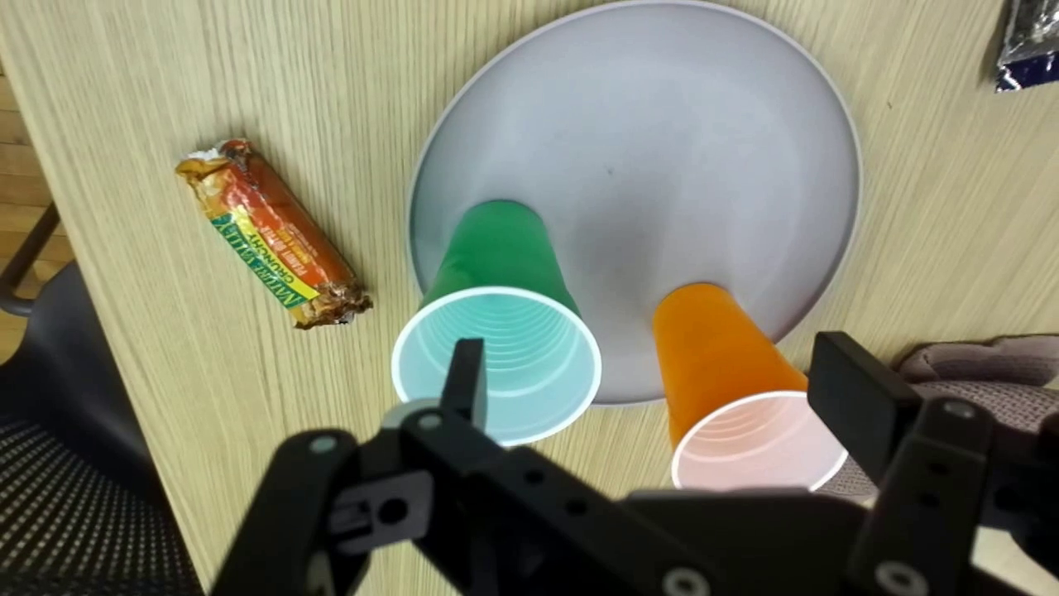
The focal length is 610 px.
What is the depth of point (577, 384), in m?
0.286
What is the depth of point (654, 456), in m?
0.487
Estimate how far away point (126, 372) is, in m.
0.414
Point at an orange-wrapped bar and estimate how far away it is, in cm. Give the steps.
Position in the image: (273, 241)
Opposite edges: (206, 150), (342, 323)
Span in pixels = √((342 − 206)² + (323 − 150)²) = 220 px
True span ≈ 11.7 cm
Depth = focal length × true span / span in pixels = 610 × 11.7 / 220 = 32.4 cm
